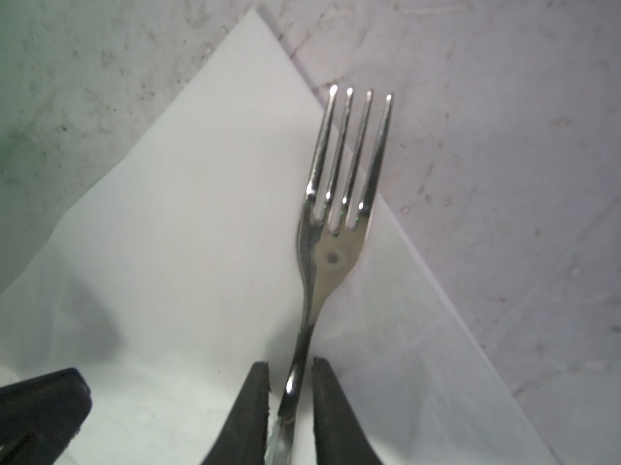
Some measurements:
Give an estimate of the distance between point <462, 131> and point <244, 245>.
(a) 12.2 centimetres
(b) 19.1 centimetres
(c) 7.8 centimetres
-> c
What distance is point <462, 131> from the camera at?
(a) 3.8 centimetres
(b) 8.1 centimetres
-> b
How far back from the lens is point <62, 21>?
(a) 9.6 centimetres
(b) 3.7 centimetres
(c) 6.0 centimetres
-> a
I want to know how far point <558, 120> is from the camera.
(a) 15.2 centimetres
(b) 7.7 centimetres
-> b
how far away is point <244, 245> from the camera in this shot
(a) 9.6 centimetres
(b) 13.7 centimetres
-> a
Compute the depth of point <535, 399> in camera coordinates.
(a) 8.8 centimetres
(b) 4.4 centimetres
-> a
camera to point <69, 419> distance pls
(a) 8.8 centimetres
(b) 54.4 centimetres
(c) 16.1 centimetres
(d) 29.6 centimetres
-> a
